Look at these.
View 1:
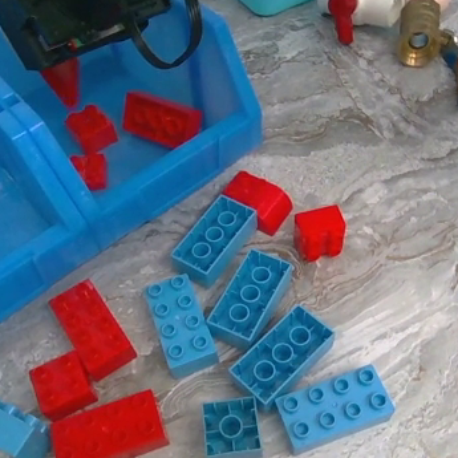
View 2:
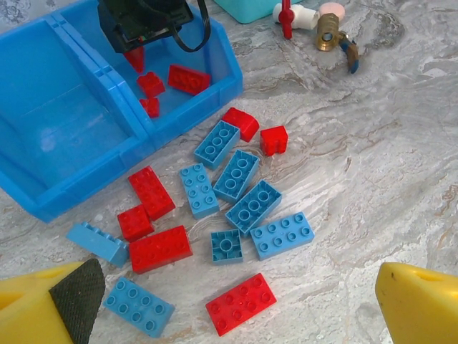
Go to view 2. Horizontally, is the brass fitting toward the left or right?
Right
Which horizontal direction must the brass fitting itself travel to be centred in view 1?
Left
